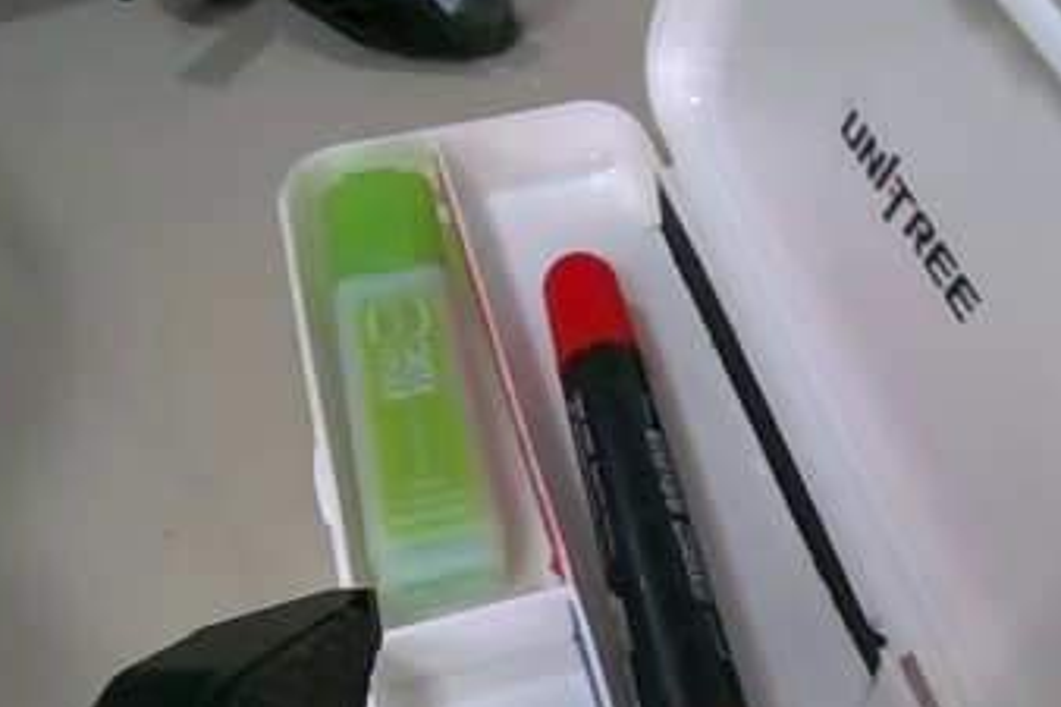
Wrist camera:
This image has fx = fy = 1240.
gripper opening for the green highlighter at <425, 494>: 0.9 inches.
